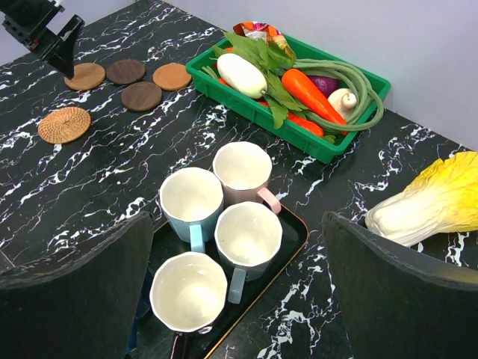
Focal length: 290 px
**The pink-handled cup @ (241, 164) is fixed in place; which horizontal direction should the black tray @ (154, 336) be shifted to reach it?
A) left B) right**
B)

**Which way does the pink-handled cup @ (241, 164) have to go in the picture to reach the black tray @ (154, 336)? Up or down?
A) down B) up**
A)

**What's the sideways direction that gets the gripper in line with the light blue cup @ (191, 197)?
A) right B) left**
B)

**Starting from the light blue cup @ (191, 197), which way in the image do you go to reach the black tray @ (154, 336): up or down?
A) down B) up**
A)

